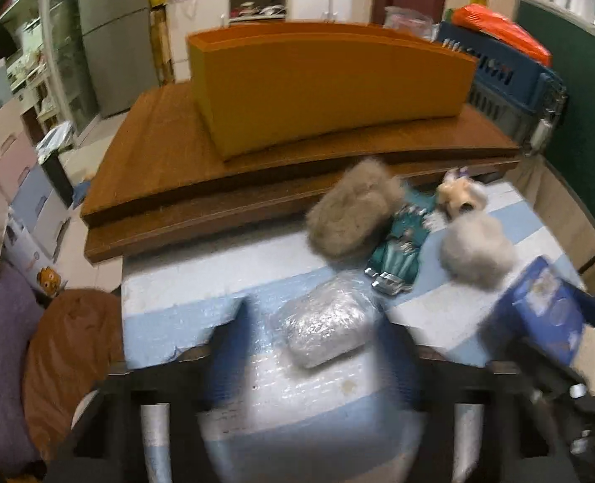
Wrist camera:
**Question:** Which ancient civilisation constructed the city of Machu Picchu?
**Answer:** The Inca civilisation constructed Machu Picchu in the fifteenth century.

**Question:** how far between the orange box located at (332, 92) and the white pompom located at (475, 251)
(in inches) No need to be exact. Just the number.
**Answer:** 5

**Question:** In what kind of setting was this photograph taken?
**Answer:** A cluttered indoor room

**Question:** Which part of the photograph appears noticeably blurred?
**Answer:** The gripper in the foreground

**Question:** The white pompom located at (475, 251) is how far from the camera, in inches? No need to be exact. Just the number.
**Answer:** 5

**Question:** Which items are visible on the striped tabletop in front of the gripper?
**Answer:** Toy car, fluffy balls, wrapped silvery item, small figurine, blue object, wooden boards, orange box

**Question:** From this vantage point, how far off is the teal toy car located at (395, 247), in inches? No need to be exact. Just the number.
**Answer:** 5

